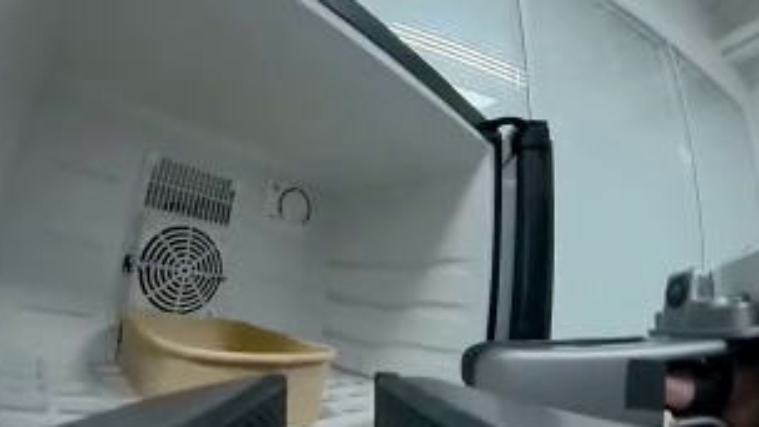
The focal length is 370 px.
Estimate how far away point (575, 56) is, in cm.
119.7
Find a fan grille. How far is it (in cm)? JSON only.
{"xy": [181, 263], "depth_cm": 32.4}
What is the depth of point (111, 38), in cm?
22.0
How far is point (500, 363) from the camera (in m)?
0.12
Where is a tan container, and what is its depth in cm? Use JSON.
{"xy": [168, 353], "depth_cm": 18.2}
